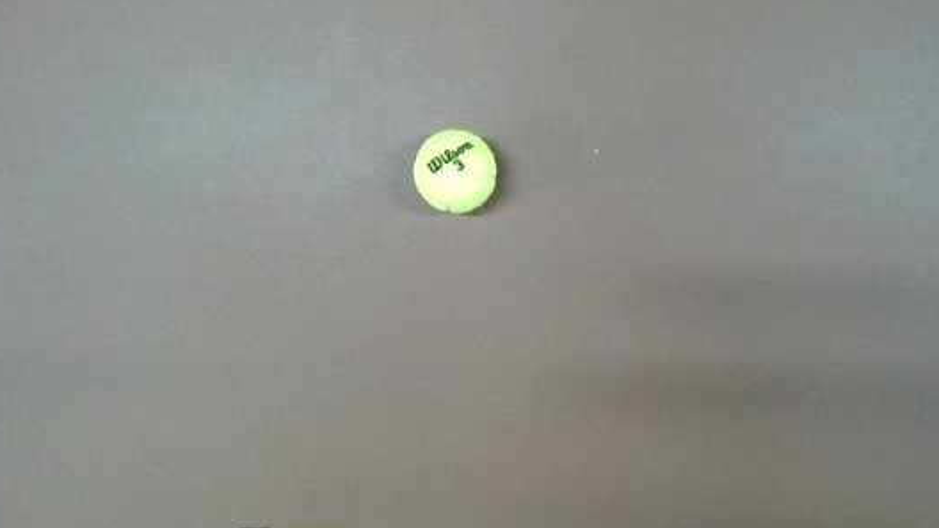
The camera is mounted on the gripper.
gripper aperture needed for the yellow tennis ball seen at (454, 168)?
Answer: ~2.7 inches
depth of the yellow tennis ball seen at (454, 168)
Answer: ~21.7 inches
